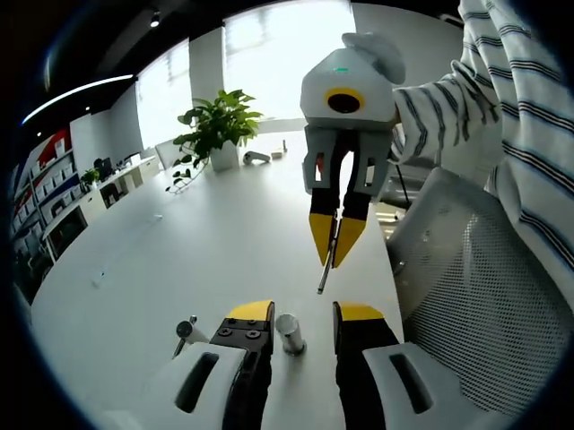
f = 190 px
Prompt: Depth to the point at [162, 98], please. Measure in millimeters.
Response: 2203 mm

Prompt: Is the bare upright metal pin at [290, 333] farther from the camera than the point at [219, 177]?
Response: nope

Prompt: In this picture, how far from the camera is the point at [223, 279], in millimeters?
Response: 263 mm

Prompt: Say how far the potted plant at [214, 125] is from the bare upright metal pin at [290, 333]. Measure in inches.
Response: 30.1 in

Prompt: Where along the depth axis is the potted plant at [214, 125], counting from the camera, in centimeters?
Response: 63.8 cm

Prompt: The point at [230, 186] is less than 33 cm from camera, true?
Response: nope

